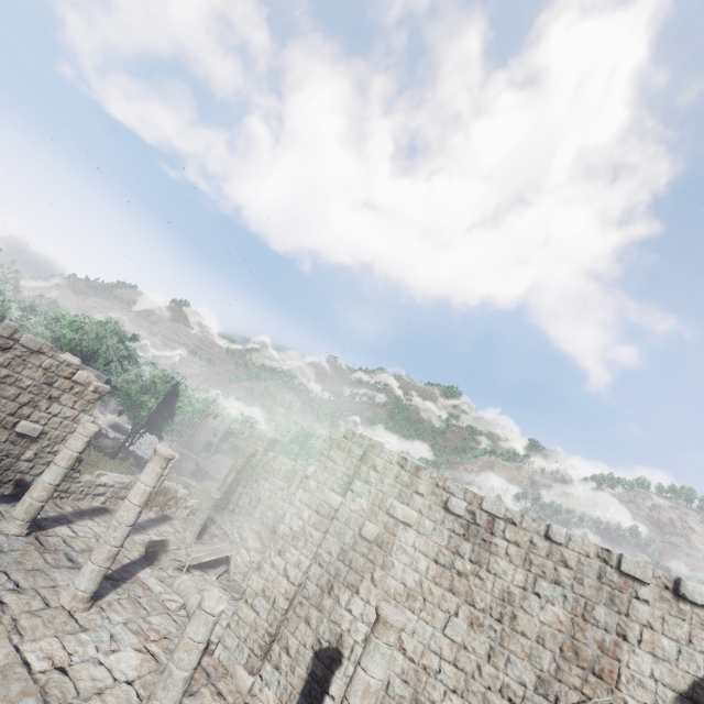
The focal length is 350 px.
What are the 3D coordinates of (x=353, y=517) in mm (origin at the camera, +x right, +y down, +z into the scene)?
(47, 4666, 9922)

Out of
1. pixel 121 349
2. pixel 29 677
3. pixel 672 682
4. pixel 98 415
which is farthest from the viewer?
pixel 98 415

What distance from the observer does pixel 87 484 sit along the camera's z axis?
1404 centimetres

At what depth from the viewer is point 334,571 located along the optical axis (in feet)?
30.9

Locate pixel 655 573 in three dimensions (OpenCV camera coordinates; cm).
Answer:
(651, 476, 756)

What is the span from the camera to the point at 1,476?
11.6 m

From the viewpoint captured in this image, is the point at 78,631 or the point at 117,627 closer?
the point at 78,631

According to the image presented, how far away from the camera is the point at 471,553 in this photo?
8.73 meters

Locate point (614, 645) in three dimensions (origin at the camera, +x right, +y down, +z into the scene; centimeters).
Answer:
(538, 602, 722)

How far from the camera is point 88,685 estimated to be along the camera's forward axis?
22.0ft

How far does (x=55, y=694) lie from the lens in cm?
623

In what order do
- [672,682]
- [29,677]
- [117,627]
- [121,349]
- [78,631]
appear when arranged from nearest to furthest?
1. [29,677]
2. [672,682]
3. [78,631]
4. [117,627]
5. [121,349]

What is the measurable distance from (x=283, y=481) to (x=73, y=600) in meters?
13.9

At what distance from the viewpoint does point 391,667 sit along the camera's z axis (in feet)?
26.8

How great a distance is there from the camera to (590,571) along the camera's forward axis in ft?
25.9

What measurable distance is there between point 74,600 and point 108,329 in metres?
43.7

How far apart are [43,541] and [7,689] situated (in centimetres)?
604

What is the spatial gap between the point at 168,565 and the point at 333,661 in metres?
7.44

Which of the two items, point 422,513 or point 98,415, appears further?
point 98,415

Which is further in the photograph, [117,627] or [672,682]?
[117,627]

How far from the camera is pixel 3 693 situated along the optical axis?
5.48 meters

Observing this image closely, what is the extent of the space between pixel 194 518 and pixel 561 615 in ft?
48.3

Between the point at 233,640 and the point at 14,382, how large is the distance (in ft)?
33.7
